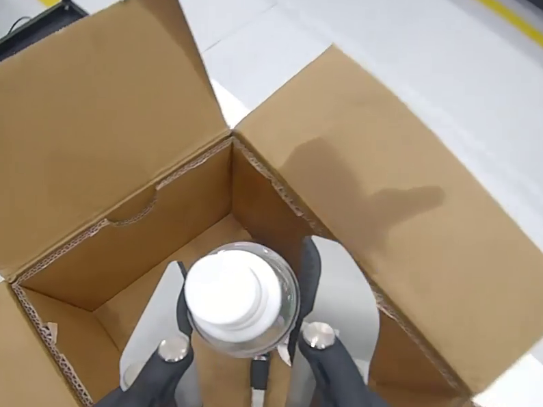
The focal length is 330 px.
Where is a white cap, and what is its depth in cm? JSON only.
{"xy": [231, 288], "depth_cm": 9.7}
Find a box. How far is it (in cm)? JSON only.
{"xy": [89, 163], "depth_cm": 24.6}
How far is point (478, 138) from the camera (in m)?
1.343
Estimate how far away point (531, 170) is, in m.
1.313
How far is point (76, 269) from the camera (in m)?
0.299
